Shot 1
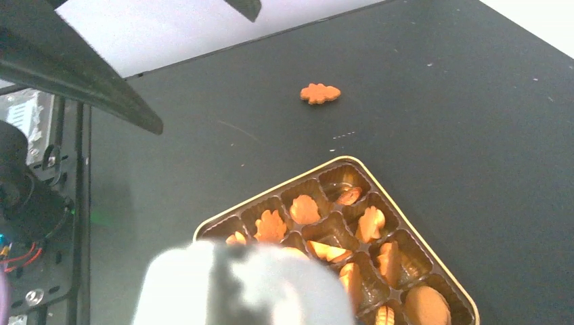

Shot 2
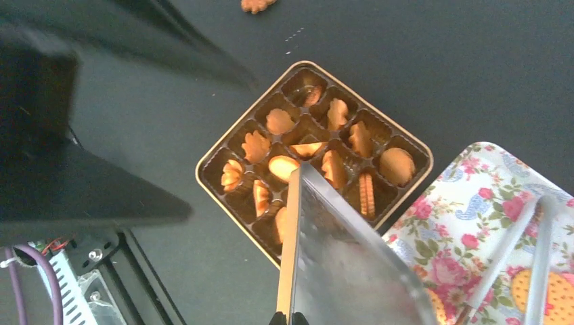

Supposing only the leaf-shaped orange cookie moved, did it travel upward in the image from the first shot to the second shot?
Yes
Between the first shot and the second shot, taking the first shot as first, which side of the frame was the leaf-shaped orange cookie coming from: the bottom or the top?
The bottom
